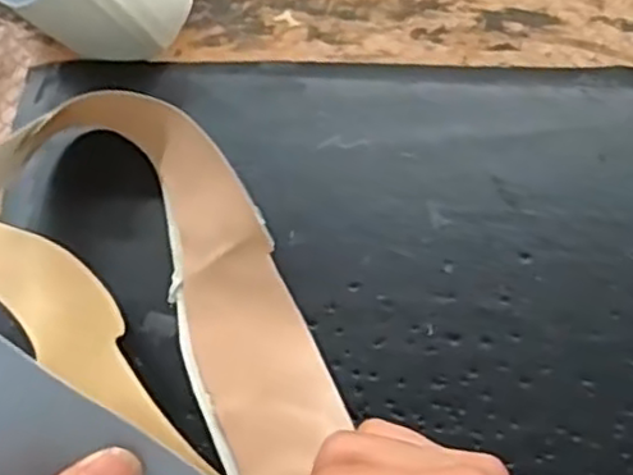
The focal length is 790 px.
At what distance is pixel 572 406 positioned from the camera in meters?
0.35

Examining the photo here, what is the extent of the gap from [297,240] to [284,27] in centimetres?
13.4

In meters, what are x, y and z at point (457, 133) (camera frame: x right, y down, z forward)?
(0.072, -0.052, 0.397)

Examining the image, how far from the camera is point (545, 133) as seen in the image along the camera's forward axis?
39.3 cm

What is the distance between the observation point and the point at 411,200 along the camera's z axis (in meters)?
0.39

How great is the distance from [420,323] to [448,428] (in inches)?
1.95

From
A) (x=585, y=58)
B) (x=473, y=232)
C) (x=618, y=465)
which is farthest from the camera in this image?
(x=585, y=58)

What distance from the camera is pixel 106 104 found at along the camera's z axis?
36.5 cm

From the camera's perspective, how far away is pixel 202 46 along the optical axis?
1.448 feet

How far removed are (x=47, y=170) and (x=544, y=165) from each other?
0.805 ft

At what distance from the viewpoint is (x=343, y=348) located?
1.198ft

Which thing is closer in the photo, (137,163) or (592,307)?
(592,307)

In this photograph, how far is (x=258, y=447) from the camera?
1.133ft

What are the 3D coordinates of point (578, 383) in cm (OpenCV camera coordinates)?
(12.1, 6.7, 35.4)

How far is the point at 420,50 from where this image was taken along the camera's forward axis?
43.8 centimetres

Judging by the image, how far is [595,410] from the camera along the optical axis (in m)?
0.35

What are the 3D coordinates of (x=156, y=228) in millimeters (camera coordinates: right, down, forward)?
(-75, -4, 388)

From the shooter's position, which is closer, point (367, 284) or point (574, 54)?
point (367, 284)

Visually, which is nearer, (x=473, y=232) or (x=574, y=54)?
(x=473, y=232)

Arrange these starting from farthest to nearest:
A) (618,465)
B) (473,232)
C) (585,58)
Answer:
(585,58) > (473,232) > (618,465)

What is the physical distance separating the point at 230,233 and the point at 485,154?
133 mm

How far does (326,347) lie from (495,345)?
0.08 metres
